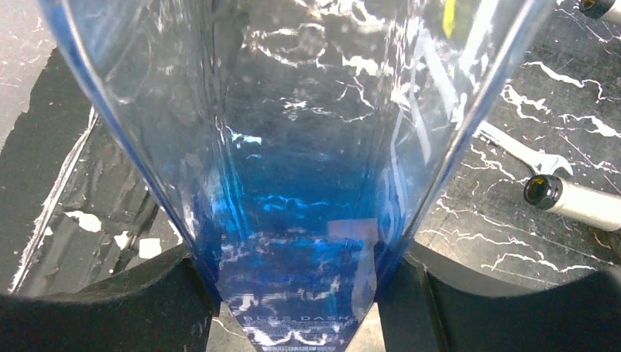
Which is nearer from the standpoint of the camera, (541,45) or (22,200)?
(22,200)

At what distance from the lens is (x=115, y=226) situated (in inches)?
10.63

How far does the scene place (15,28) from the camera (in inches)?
10.95

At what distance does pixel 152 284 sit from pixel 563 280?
36.2cm

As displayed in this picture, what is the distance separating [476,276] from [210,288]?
0.08 m

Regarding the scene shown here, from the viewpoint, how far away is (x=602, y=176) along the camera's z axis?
0.33 m

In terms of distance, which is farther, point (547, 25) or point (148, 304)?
point (547, 25)

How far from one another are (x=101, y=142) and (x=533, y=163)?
0.39 meters

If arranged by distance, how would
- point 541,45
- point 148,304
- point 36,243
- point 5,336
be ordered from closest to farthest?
point 5,336 → point 148,304 → point 36,243 → point 541,45

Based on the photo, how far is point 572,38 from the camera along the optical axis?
13.62 inches

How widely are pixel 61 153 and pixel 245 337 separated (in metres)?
0.21

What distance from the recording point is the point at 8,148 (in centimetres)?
26.3

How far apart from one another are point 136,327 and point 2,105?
1.023ft

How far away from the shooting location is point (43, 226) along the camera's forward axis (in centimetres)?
25.9

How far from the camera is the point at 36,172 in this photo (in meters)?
0.26

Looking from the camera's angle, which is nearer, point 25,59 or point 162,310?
point 162,310

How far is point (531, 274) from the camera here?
0.999ft

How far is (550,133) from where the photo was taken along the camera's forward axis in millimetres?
327

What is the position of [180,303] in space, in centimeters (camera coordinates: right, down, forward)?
(-3.4, 3.3, 8.5)

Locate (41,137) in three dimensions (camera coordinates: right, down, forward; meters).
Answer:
(-0.220, -0.031, 0.268)

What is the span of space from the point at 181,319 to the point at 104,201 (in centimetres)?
23.0

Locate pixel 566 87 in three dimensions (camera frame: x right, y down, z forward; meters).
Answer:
(0.255, -0.088, 0.337)

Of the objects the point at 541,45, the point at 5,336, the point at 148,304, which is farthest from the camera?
the point at 541,45
